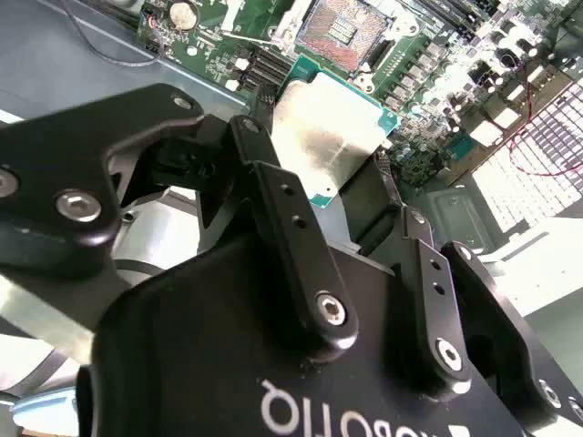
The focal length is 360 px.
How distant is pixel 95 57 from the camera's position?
0.851ft

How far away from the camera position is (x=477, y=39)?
10.49 inches

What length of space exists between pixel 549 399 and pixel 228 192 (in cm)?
10.0

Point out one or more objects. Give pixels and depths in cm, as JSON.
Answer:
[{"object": "cpu", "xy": [324, 136], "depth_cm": 14.6}]

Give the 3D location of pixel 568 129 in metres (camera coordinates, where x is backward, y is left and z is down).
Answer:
(-0.269, -0.211, -0.066)

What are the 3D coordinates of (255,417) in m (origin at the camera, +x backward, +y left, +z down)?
(-0.055, 0.005, 0.031)

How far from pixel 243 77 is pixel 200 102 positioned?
42 millimetres

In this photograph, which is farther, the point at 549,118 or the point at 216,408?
the point at 549,118

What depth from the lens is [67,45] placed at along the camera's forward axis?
9.96 inches

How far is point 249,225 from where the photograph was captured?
0.317 ft

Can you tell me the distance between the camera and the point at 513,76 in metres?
0.297

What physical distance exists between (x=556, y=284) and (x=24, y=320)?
0.330 m

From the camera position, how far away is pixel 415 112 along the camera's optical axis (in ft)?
1.060

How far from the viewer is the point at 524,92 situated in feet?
0.968

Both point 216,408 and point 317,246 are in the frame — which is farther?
point 317,246

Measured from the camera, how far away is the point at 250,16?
278 millimetres

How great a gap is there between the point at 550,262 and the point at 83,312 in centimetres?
30.0

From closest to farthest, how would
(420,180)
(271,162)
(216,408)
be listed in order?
(216,408) < (271,162) < (420,180)
